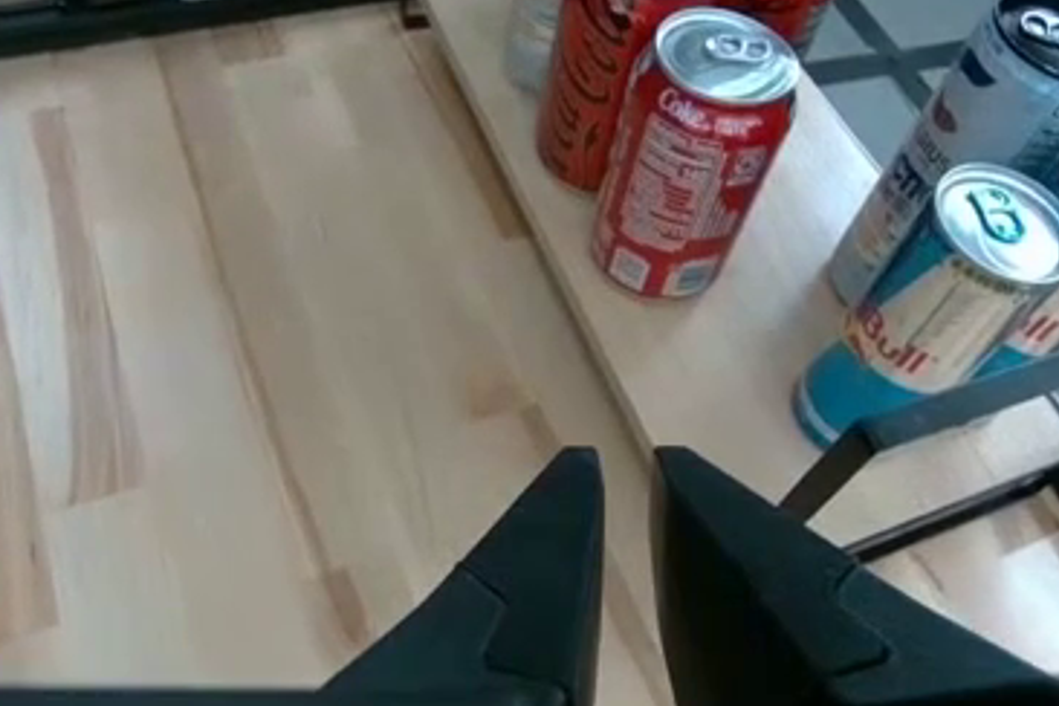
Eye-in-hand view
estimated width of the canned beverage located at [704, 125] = 6.0cm
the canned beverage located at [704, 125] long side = 12.4cm
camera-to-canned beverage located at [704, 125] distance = 35.1cm
